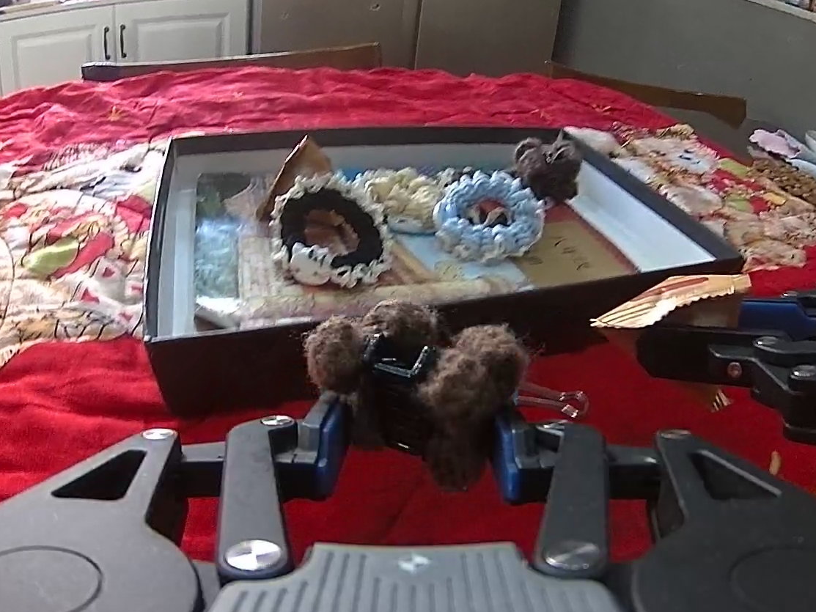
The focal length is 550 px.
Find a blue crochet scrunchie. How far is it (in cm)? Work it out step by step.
Pixel: (472, 242)
Endpoints: (434, 215), (543, 218)
Span in pixels = sqrt((543 - 434)**2 + (218 - 215)**2) = 109 px
True span ~ 6.6 cm
Depth = focal length * true span / span in pixels = 550 * 6.6 / 109 = 33.3 cm
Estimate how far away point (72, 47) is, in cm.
141.5
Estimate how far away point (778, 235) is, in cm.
41.8
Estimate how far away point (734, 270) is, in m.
0.28
